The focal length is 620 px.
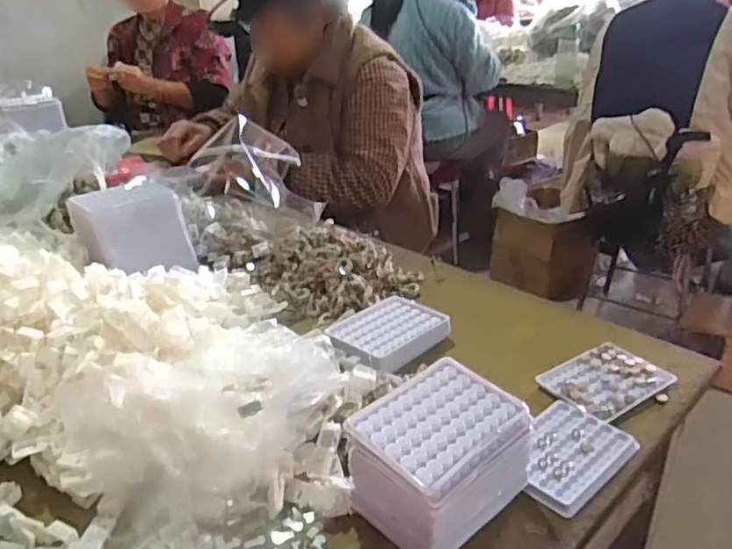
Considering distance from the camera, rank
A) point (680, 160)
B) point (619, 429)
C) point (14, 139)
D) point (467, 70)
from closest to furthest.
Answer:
point (619, 429) → point (14, 139) → point (680, 160) → point (467, 70)

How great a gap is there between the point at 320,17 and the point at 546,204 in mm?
1589

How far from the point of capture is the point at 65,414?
0.580 m

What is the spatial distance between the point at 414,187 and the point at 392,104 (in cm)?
20.9

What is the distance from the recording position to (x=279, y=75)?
141.3 cm

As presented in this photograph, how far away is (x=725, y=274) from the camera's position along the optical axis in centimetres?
228.6

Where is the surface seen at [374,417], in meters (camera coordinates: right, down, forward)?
(0.007, 0.116, 0.505)

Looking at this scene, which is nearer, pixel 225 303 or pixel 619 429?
pixel 619 429

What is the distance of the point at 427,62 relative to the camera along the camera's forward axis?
228.7 cm

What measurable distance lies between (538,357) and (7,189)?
2.745 feet

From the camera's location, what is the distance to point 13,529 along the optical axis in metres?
0.514

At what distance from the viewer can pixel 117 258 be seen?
86.5 cm

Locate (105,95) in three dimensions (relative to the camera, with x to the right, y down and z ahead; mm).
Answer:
(-908, -626, 2204)

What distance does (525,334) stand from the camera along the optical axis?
80.0 centimetres

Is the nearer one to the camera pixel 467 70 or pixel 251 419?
pixel 251 419

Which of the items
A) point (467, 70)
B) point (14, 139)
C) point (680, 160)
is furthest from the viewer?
point (467, 70)

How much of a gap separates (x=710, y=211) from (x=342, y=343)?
4.877 feet

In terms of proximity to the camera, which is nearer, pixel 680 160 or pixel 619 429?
pixel 619 429

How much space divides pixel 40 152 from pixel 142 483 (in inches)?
26.23

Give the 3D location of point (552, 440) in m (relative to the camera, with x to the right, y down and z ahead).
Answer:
(0.180, 0.160, 0.597)

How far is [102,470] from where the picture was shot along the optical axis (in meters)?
0.545

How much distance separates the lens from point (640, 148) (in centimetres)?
171.1

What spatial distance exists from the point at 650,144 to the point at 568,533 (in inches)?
57.00
